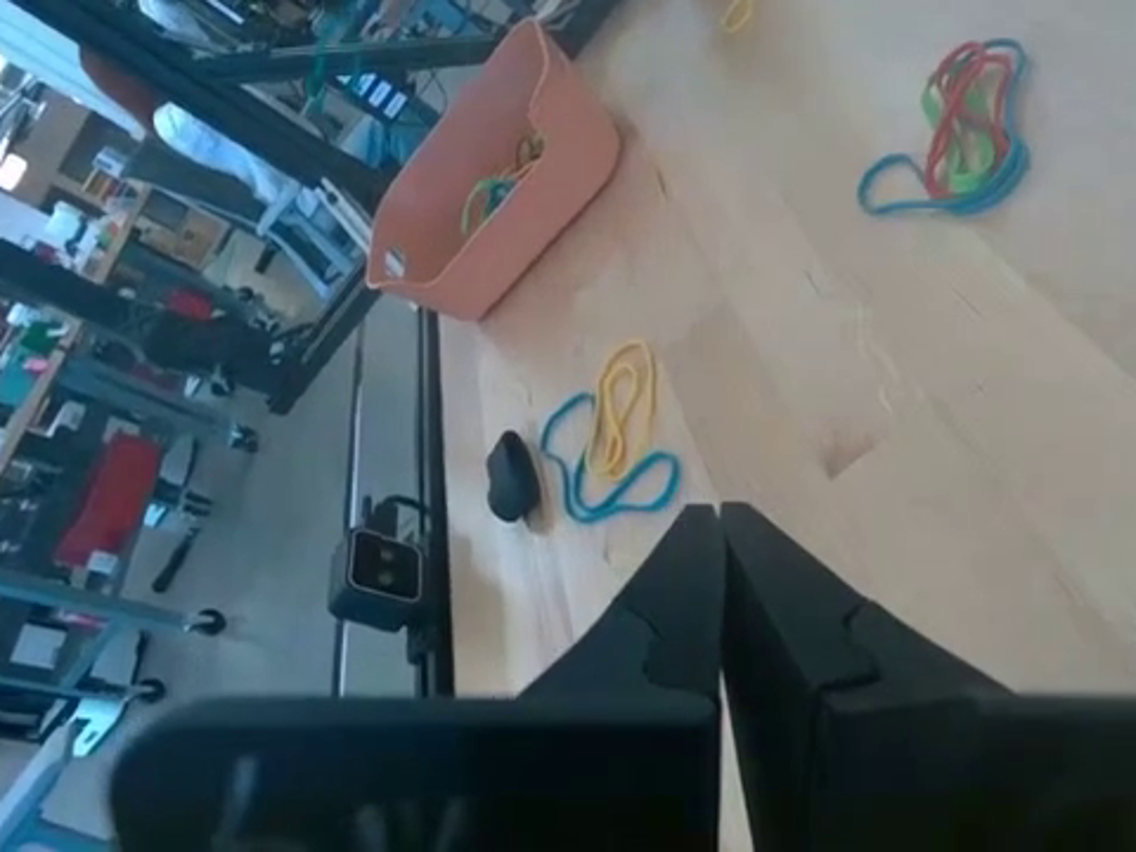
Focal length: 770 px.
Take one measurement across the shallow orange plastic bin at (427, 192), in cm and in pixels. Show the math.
Physical size ~ 18.9 cm
Edge pixels: (400, 295), (581, 79)
Size in pixels = sqrt((581 - 400)**2 + (295 - 79)**2) = 282 px
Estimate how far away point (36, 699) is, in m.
3.201
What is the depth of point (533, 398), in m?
0.472
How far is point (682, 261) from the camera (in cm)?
41.5
